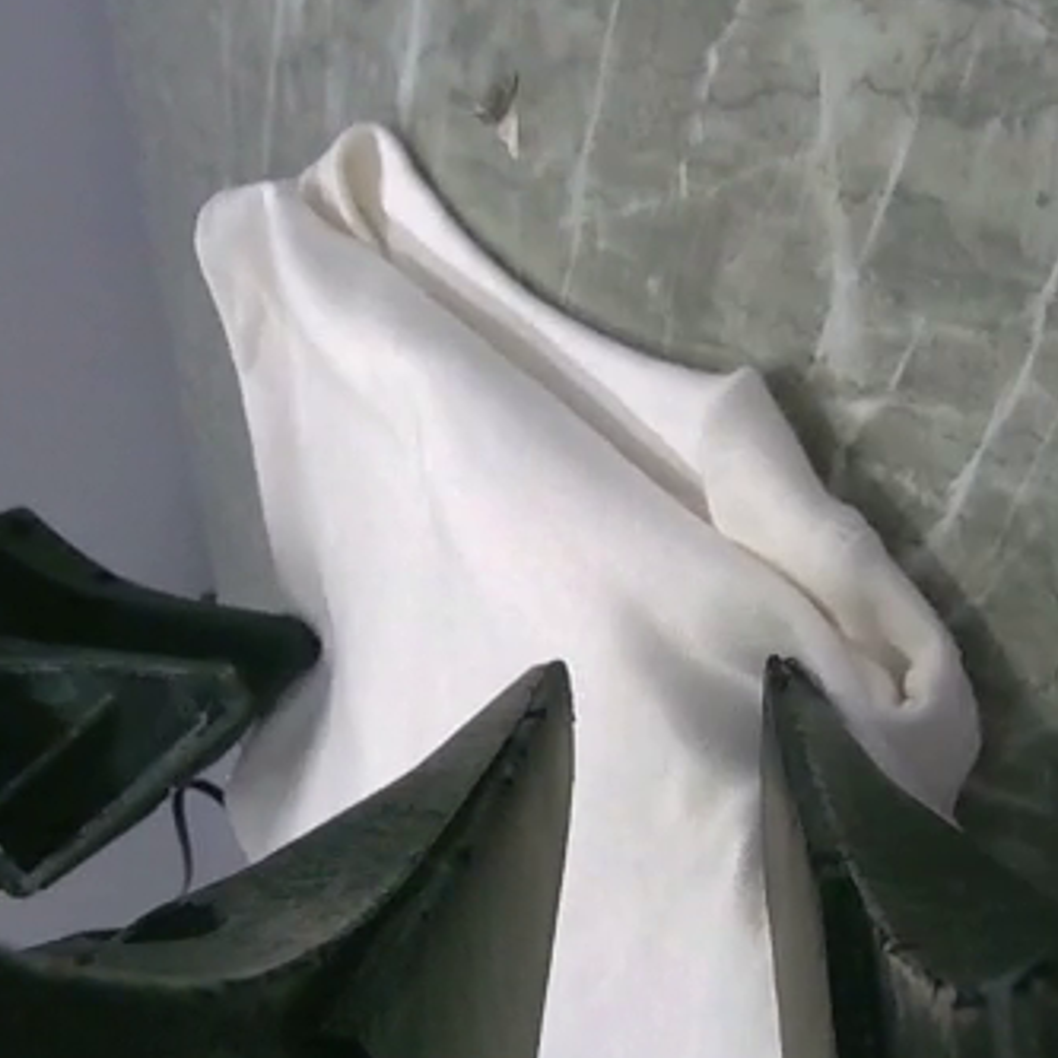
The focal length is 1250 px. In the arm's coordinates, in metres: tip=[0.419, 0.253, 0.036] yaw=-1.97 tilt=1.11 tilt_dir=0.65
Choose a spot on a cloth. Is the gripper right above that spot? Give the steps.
Cloth: at (525, 516)
Where the gripper would land: (734, 675)
Offset right in the image: about -0.051 m
Offset up in the image: about 0.003 m
Image right, in the arm's axes = (cos(yaw), sin(yaw)) = (cos(-1.97), sin(-1.97)) = (-0.389, -0.921)
Image up, in the arm's axes = (-sin(yaw), cos(yaw)) = (0.921, -0.389)
Move = offset right * image right + offset up * image up = -0.051 * (-0.389, -0.921) + 0.003 * (0.921, -0.389) = (0.023, 0.046) m
New position = tip + move = (0.419, 0.253) + (0.023, 0.046) = (0.442, 0.299) m
Length of the move = sqrt(0.023^2 + 0.046^2) = 0.051 m
Lined up (within 0.02 m)? 0.051 >= 0.02, so no
